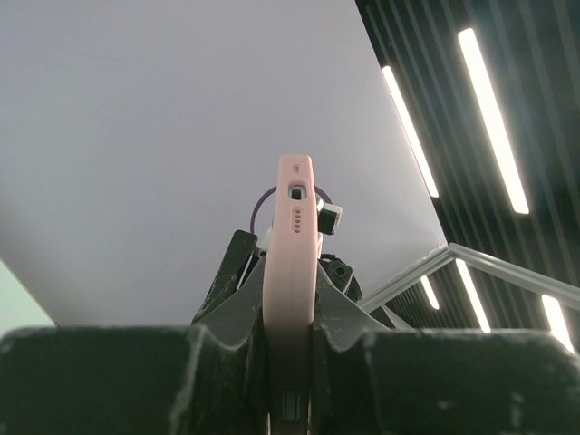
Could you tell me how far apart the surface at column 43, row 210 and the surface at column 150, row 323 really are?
0.35 meters
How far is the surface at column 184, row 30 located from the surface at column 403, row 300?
4.62 meters
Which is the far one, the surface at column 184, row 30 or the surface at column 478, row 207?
the surface at column 478, row 207
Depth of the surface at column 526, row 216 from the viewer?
2.27 meters
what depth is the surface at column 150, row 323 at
0.85 meters
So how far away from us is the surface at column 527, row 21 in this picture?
1.66 meters
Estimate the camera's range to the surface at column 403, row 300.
4.77 meters
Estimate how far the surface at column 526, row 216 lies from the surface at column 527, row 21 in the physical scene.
1.17 meters
